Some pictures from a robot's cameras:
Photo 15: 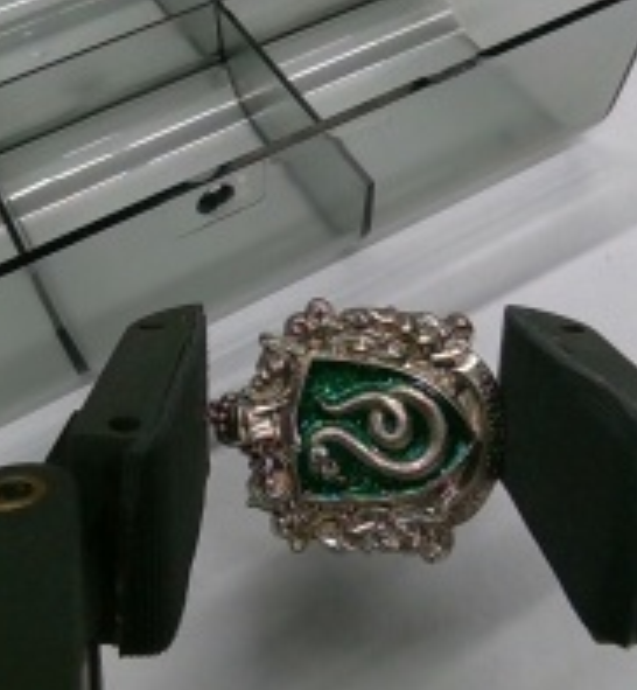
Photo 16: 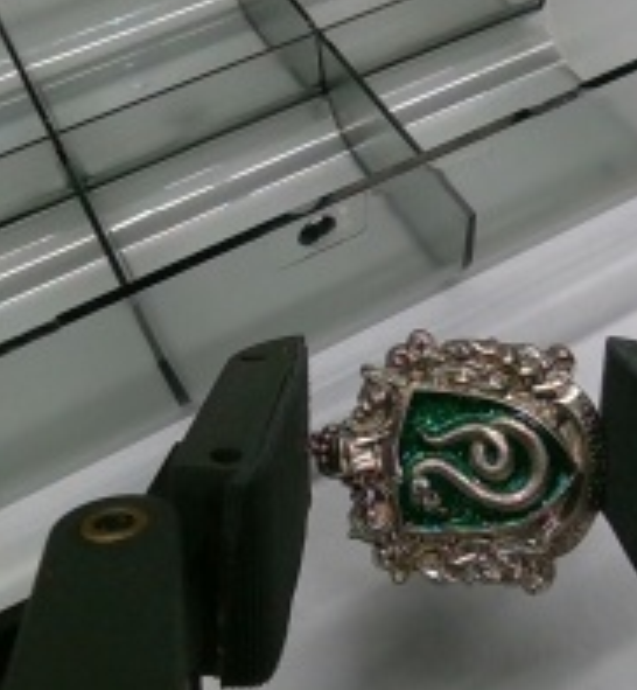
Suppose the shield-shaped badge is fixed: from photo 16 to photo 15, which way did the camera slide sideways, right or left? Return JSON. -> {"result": "right"}
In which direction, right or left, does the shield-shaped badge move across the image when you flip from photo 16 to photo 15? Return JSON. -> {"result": "left"}
